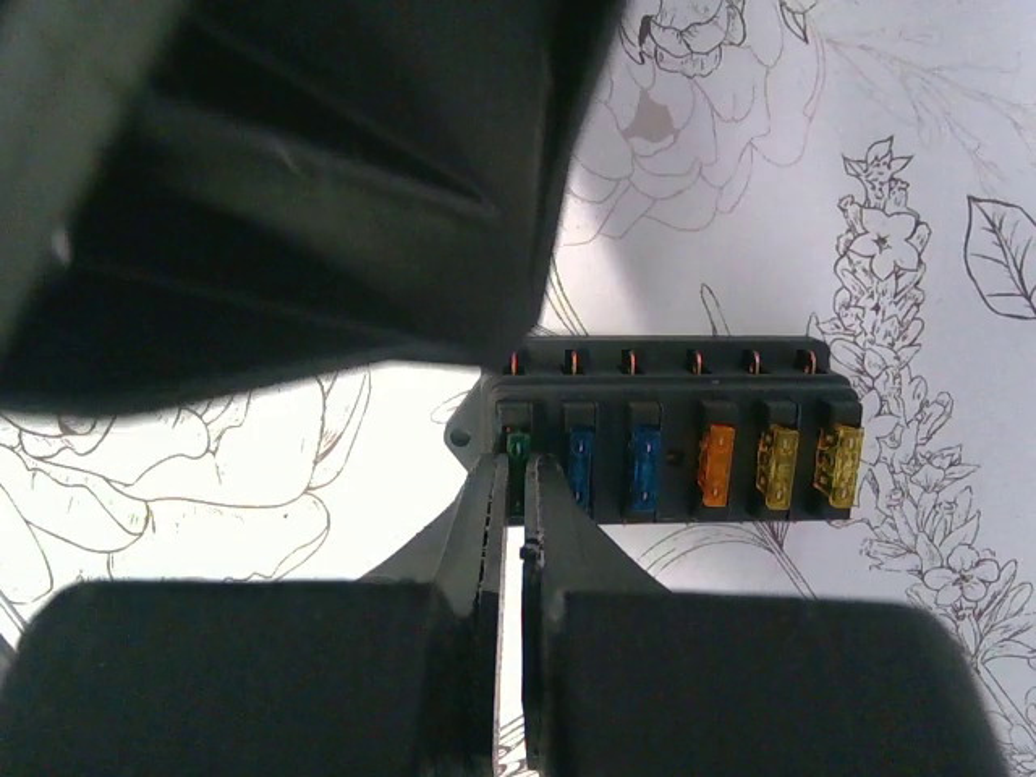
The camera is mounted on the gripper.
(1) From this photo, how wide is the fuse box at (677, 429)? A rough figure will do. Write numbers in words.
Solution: Five centimetres
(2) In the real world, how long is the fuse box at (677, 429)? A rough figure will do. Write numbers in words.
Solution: Ten centimetres
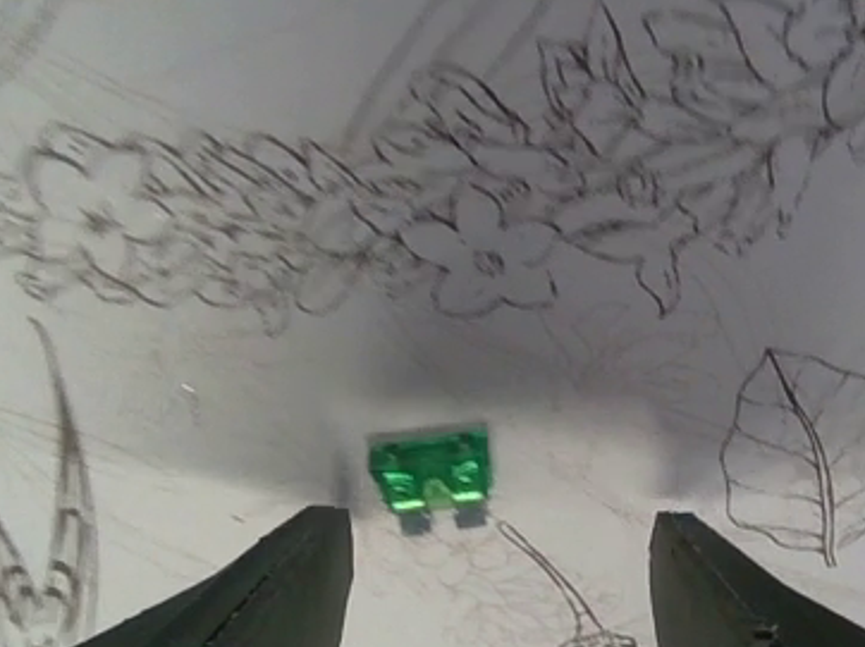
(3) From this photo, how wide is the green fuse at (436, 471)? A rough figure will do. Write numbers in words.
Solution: Two centimetres
